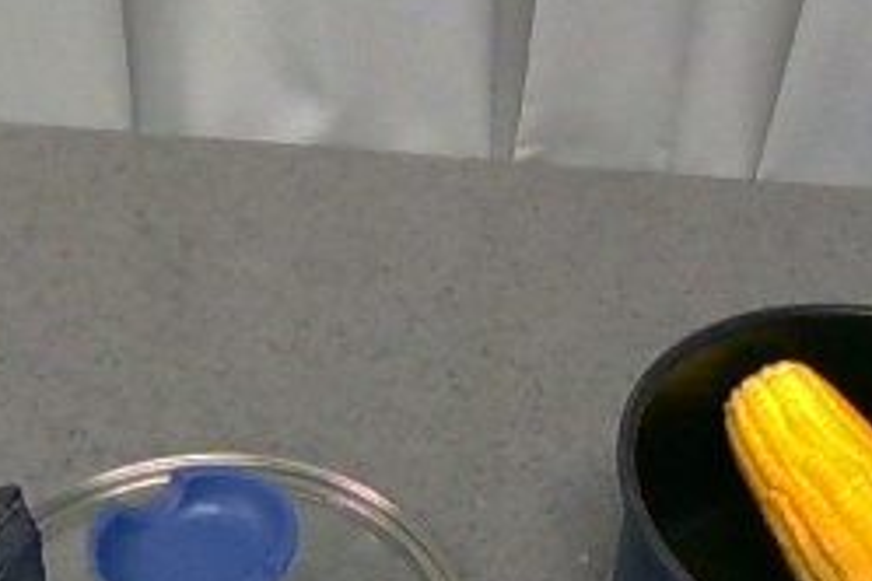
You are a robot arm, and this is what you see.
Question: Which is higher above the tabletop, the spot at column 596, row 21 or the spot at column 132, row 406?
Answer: spot at column 596, row 21

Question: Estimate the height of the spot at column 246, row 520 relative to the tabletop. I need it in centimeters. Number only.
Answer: 5.3

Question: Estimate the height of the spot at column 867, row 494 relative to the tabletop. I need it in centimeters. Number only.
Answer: 7.1

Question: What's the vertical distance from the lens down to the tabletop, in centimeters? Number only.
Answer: 34.7

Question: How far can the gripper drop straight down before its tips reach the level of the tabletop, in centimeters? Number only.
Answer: 27.6

